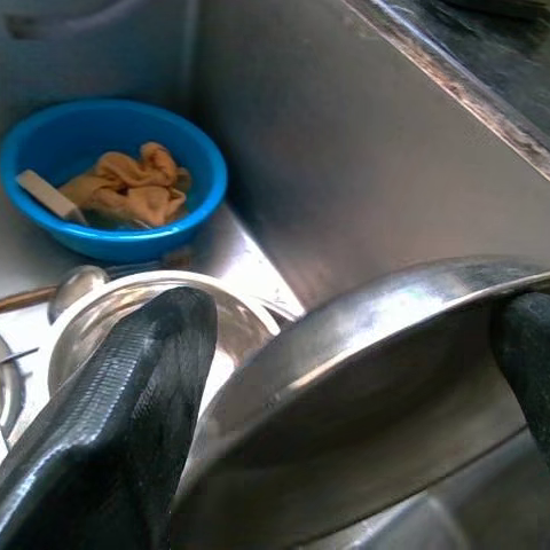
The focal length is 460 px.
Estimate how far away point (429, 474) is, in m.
0.198
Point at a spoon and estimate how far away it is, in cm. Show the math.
Position in the image: (71, 288)
Endpoints: (49, 306), (100, 268)
Span in pixels = √((100 - 49)² + (306 - 268)²) = 64 px
Actual span ≈ 4.3 cm
Distance = focal length × actual span / span in pixels = 460 × 4.3 / 64 = 30.9 cm
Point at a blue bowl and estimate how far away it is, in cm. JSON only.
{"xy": [111, 242], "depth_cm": 32.5}
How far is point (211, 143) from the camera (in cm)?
40.1
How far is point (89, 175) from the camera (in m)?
0.384
